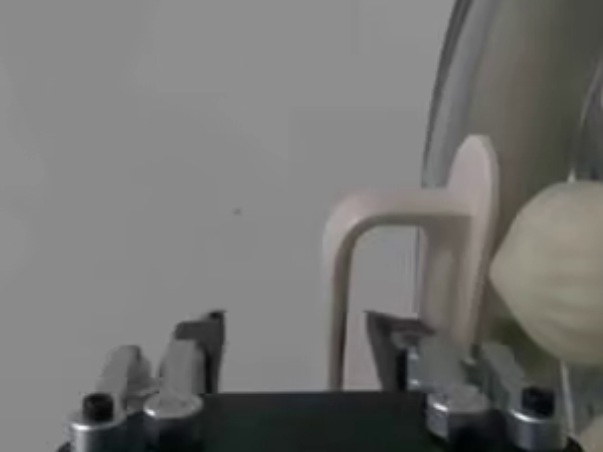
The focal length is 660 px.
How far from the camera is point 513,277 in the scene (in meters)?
0.29

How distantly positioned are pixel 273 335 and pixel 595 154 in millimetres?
306

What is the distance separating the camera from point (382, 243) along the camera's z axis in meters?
0.53

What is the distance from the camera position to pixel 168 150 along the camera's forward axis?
19.49 inches

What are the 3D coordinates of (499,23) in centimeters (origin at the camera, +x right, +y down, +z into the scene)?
(8.1, -8.3, 27.1)

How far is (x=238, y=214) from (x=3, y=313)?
20.9cm

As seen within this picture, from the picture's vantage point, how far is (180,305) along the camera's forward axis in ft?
1.74

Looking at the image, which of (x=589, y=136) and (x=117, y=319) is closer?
(x=589, y=136)

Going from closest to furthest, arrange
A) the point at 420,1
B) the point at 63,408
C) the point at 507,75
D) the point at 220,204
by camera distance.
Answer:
the point at 507,75
the point at 420,1
the point at 220,204
the point at 63,408

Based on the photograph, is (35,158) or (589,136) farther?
(35,158)

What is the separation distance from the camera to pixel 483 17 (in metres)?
0.27

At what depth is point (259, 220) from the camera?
0.51 m

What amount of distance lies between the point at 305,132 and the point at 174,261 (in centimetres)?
14.4

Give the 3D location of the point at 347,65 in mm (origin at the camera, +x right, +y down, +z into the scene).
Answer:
(34, -118, 483)

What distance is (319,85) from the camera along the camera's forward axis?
0.49 metres

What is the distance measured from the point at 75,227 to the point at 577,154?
36.2 centimetres

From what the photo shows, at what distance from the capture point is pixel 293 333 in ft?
1.78

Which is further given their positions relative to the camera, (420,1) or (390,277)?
(390,277)

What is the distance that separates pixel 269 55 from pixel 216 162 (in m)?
0.09

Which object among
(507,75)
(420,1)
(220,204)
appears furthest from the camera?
(220,204)

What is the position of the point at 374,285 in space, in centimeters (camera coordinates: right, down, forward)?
(5.7, 4.6, 53.4)

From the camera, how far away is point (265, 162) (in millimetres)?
501

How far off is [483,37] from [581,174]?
89mm
